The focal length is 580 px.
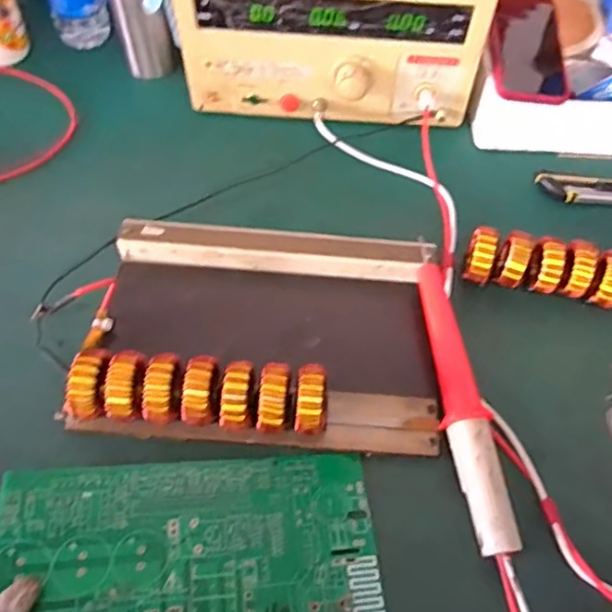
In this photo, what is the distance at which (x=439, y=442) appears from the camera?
46.4 cm

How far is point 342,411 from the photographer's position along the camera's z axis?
1.533 feet

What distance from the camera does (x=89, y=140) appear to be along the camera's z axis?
0.66 meters

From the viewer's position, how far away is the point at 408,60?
61.1 centimetres

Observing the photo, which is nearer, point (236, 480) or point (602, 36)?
point (236, 480)

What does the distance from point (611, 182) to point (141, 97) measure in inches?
21.99

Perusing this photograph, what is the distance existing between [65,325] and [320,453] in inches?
9.78

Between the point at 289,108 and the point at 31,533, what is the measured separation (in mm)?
494

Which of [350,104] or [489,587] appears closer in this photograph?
[489,587]

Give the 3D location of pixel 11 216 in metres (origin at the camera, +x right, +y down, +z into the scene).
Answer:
(-0.287, -0.087, 0.583)

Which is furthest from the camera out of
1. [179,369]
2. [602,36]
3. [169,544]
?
[602,36]

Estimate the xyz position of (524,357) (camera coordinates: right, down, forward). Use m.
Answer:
(0.206, 0.048, 0.535)

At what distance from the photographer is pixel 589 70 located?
0.68m

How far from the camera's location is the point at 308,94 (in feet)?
2.14

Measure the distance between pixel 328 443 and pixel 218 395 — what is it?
0.325ft

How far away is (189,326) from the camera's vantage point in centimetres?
53.4

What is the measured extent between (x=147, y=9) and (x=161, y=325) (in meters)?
0.33

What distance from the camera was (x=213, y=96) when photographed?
2.183 ft

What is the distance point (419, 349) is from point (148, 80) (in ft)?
1.63

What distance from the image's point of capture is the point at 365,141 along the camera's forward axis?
0.64m

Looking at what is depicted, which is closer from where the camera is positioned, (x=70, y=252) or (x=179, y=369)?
(x=179, y=369)

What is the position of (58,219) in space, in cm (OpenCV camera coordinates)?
(-24.3, -8.5, 58.5)

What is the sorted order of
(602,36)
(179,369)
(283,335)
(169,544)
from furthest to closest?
(602,36), (283,335), (179,369), (169,544)
